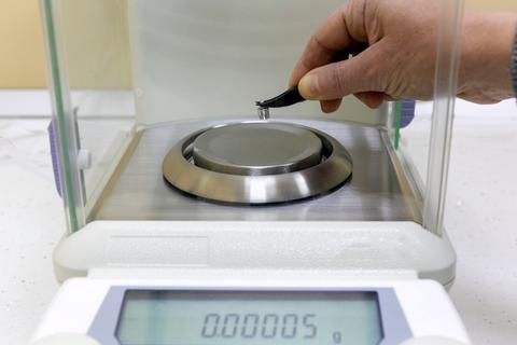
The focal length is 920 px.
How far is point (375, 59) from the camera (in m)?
0.551
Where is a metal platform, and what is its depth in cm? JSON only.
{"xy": [338, 204], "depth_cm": 53.7}
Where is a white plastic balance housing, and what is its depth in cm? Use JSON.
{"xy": [257, 247], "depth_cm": 48.9}
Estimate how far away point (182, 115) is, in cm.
69.7
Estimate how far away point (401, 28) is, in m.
0.536
